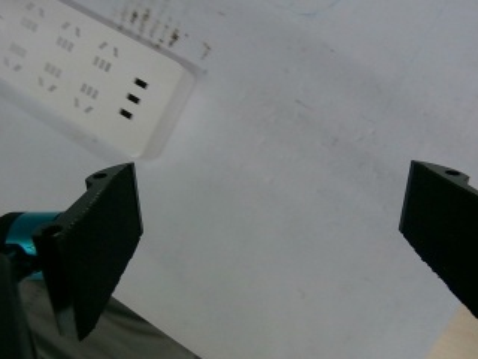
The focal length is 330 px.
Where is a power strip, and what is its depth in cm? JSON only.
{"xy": [108, 83], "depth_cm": 27.2}
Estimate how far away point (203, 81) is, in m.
0.285
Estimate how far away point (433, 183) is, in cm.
8.9
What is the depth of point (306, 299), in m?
0.269
